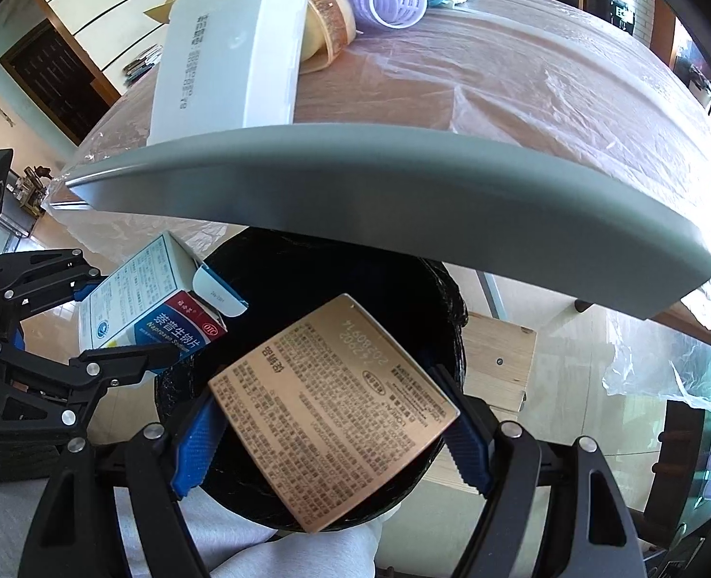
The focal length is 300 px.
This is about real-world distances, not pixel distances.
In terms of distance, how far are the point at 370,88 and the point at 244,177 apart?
0.063 meters

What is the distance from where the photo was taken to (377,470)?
6.1 cm

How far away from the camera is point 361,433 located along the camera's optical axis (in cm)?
6.8

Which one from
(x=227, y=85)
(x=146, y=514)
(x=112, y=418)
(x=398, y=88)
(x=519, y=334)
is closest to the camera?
(x=146, y=514)

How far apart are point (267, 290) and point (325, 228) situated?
0.579 ft

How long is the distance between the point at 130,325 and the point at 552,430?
959mm

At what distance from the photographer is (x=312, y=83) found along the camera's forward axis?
0.105 meters

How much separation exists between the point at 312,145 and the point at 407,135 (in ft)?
0.068

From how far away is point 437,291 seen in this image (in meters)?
0.168

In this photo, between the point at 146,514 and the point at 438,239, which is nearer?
the point at 146,514

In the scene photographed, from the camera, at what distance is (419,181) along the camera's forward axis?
0.184 feet

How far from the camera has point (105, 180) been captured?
0.092m

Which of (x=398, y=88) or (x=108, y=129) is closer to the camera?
(x=398, y=88)

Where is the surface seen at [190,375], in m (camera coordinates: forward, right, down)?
(0.213, -0.138, 0.072)

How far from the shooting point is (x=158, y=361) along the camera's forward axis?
111 millimetres

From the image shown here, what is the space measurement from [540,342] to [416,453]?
892 mm

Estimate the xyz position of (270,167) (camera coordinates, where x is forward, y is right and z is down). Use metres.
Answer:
(0.066, -0.020, -0.030)

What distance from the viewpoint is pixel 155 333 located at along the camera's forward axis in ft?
0.357

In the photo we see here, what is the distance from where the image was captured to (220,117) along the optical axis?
72 mm

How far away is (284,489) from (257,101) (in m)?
0.106

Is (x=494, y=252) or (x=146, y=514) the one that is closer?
(x=146, y=514)

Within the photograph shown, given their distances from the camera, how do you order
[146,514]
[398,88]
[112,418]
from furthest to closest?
[112,418] → [398,88] → [146,514]

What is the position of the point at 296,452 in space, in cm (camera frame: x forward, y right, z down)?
(6.4, -1.4, 4.1)
